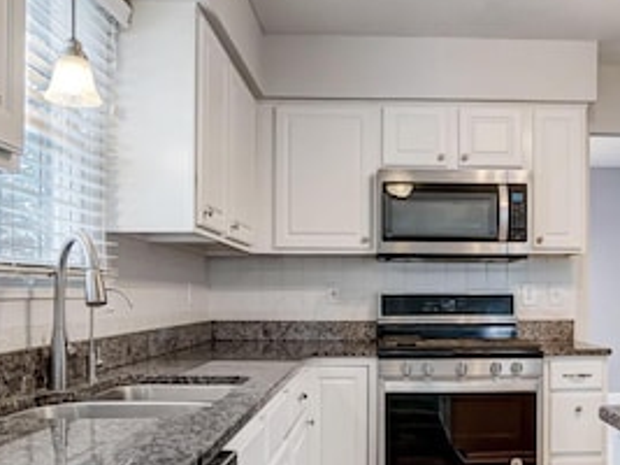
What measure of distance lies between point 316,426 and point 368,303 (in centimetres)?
82

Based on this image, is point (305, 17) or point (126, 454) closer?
point (126, 454)

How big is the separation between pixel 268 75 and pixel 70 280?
1686 mm

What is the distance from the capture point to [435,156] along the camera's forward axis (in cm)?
330

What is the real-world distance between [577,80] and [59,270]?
2.59m

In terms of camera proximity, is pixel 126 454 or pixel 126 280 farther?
pixel 126 280

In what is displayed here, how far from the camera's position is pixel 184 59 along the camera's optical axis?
7.79 ft

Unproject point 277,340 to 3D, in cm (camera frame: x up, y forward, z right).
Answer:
(-58, 350, -15)

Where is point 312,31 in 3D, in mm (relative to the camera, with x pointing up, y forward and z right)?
(956, 3383, 42)

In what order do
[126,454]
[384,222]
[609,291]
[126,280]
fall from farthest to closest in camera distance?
[609,291]
[384,222]
[126,280]
[126,454]

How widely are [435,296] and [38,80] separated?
2.15 metres

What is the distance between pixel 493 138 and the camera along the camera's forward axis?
327cm

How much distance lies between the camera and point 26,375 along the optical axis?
173cm

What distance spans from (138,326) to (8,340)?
846 millimetres

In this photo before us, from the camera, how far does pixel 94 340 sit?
6.56ft

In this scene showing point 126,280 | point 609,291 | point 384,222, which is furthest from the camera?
point 609,291

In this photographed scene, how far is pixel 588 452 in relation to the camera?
9.19 feet

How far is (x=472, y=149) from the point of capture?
10.8ft

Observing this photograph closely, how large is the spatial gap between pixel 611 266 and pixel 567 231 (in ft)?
12.7

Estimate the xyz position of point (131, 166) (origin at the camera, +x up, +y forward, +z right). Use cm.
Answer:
(20, 236, -57)

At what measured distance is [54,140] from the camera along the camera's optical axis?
205 centimetres

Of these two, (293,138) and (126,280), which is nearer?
(126,280)

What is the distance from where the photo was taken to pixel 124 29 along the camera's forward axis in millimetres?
2385
